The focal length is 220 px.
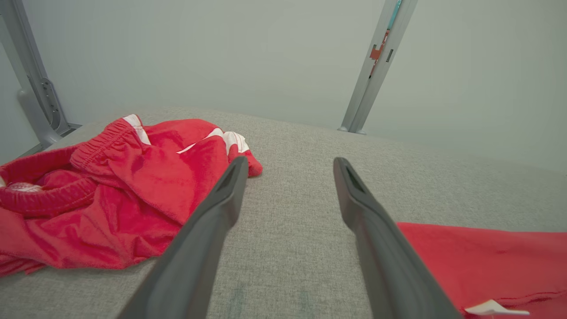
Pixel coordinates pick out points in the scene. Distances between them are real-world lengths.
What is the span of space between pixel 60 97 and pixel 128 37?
361 millimetres

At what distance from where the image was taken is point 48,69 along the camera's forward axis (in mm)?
642

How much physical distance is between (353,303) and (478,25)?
76.0 cm

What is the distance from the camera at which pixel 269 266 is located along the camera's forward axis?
0.570ft

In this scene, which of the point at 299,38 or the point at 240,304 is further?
the point at 299,38

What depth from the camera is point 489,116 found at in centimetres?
68.8

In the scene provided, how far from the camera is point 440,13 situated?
0.541 metres

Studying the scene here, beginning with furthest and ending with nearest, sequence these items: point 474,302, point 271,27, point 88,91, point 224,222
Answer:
point 88,91
point 271,27
point 474,302
point 224,222

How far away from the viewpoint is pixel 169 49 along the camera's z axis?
23.88 inches

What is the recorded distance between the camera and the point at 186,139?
0.812 feet

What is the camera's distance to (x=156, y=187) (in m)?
0.178

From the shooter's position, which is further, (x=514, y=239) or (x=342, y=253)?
(x=514, y=239)

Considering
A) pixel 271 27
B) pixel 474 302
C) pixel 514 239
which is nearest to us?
pixel 474 302

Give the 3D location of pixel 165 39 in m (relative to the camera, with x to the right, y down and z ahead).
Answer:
(-0.329, -0.316, 0.593)

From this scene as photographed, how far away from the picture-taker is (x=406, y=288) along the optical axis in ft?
0.178

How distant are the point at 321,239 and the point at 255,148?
6.06 inches

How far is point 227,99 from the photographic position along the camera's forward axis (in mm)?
686

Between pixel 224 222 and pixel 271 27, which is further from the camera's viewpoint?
pixel 271 27

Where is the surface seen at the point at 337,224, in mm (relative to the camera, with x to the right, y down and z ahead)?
(54, 73, 217)

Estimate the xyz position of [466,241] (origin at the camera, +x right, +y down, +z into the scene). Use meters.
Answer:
(0.200, 0.098, 0.227)

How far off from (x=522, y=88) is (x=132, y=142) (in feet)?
3.289

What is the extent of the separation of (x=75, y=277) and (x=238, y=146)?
193 millimetres

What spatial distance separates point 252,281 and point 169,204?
0.088 meters
